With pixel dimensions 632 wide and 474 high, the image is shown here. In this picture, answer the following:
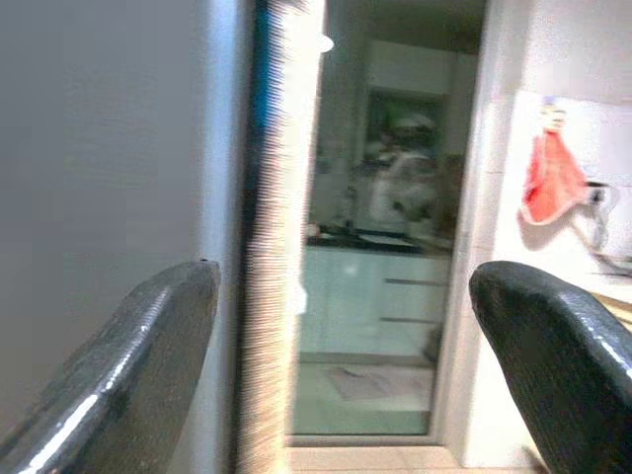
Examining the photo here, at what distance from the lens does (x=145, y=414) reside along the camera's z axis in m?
0.063

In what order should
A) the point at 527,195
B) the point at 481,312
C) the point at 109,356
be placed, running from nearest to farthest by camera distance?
the point at 109,356 → the point at 481,312 → the point at 527,195

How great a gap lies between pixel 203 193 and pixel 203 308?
121mm

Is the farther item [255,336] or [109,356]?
[255,336]

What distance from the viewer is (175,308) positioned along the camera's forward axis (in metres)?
0.073

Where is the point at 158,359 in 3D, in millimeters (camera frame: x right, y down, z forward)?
(-27, 19, 66)

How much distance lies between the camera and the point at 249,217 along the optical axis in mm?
208

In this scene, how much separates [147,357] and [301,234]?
0.168m

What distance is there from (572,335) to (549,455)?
23 millimetres

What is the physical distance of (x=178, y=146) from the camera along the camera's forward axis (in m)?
0.193

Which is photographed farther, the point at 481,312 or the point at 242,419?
the point at 242,419

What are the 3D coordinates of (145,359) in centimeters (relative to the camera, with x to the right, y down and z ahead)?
(-2.8, 1.8, 6.2)

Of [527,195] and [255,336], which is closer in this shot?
[255,336]

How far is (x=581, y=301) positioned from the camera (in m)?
0.069

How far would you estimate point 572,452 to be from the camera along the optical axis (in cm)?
6.5

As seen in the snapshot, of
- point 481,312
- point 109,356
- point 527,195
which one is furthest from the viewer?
point 527,195

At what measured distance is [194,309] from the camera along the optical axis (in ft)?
0.269

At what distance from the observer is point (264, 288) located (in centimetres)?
21.4

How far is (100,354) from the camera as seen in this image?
0.061 meters

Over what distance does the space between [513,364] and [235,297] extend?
153mm

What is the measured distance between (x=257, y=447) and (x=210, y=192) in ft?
0.472

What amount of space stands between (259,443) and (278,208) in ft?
0.433

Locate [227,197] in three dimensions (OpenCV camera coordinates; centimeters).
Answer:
(-4.9, -2.3, 20.3)
